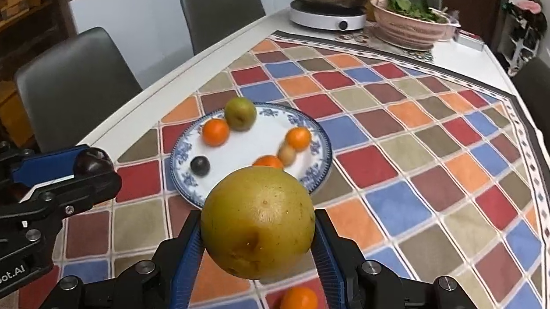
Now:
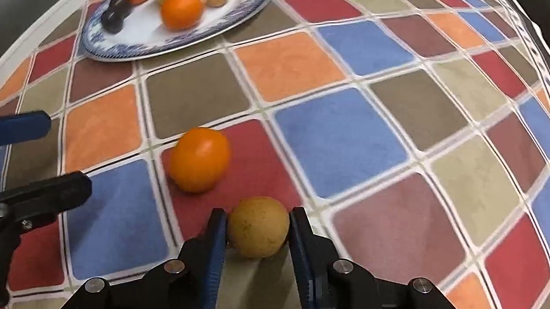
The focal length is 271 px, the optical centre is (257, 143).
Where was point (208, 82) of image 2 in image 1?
hidden
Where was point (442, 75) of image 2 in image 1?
[449, 225]
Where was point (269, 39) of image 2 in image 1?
[333, 205]
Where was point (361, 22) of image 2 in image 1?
[396, 183]
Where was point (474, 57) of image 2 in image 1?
[477, 198]
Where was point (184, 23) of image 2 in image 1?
hidden
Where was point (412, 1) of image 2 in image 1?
[435, 150]
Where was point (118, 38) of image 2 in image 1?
[207, 183]
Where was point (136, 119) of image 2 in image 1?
hidden
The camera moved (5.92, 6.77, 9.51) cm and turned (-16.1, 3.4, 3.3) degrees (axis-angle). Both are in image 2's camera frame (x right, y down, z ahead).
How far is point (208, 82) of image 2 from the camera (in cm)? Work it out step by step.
Match in image 1: hidden, so can't triangulate
Depth ≈ 19.0 cm
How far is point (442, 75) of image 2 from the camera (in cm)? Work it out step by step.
Match in image 1: (449, 225)
Lens distortion: too large to triangulate
Depth ≈ 18.8 cm
